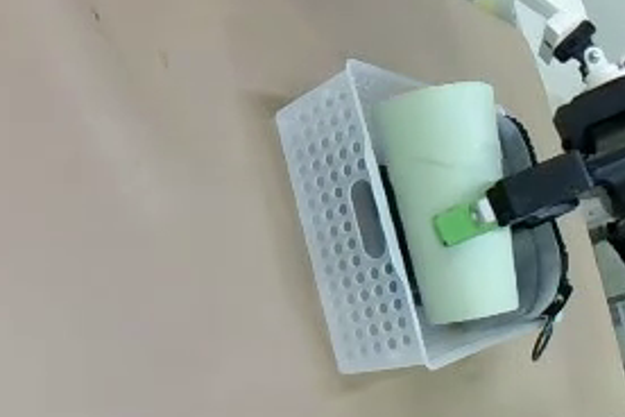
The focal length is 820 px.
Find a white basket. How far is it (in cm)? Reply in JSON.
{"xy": [377, 322], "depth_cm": 53.5}
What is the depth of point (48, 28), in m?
0.425
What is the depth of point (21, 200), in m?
0.382
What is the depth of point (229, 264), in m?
0.499
